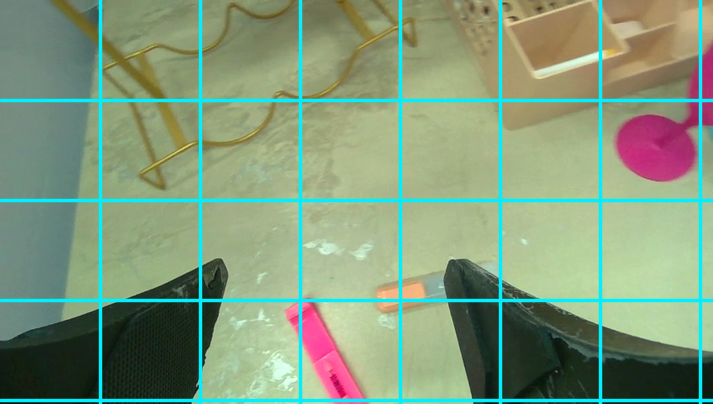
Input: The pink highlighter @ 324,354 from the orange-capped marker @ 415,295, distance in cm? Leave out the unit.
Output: 9.9
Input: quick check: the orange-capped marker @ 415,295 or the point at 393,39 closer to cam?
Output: orange-capped marker @ 415,295
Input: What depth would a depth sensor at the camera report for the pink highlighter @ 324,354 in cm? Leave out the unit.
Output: 32.7
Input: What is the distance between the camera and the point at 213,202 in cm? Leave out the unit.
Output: 39.9
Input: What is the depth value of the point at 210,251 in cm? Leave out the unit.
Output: 38.1
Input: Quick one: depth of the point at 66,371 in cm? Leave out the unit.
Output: 6.5
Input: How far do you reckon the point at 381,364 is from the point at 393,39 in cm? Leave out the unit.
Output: 36.9
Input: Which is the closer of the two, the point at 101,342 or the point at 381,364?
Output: point at 101,342
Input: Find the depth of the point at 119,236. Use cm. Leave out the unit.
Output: 39.8
